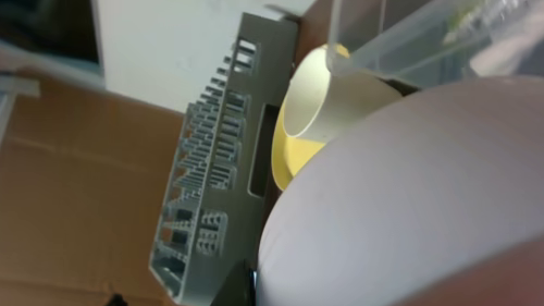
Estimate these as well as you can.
(1) For this image, determine the depth of the spot at pixel [88, 293].
A: 57.1 cm
B: 175.3 cm
C: 100.0 cm
Solution: C
(2) is the white panel at [197, 28] further away than 200 cm from cam
A: No
B: Yes
Solution: A
(3) What's the z-distance of the spot at pixel [95, 261] from the camera?
A: 54.5 cm
B: 102.0 cm
C: 29.1 cm
Solution: B
(4) What's the z-distance of the spot at pixel [17, 155] from the camera?
A: 49.6 cm
B: 97.9 cm
Solution: B
(5) Please tell me the depth of the spot at pixel [326, 164] as seen from the camera.
A: 8.3 cm
B: 16.3 cm
Solution: A
(6) So how far away from us is the spot at pixel [124, 279] in this picture?
A: 50.8 cm
B: 104.5 cm
Solution: B
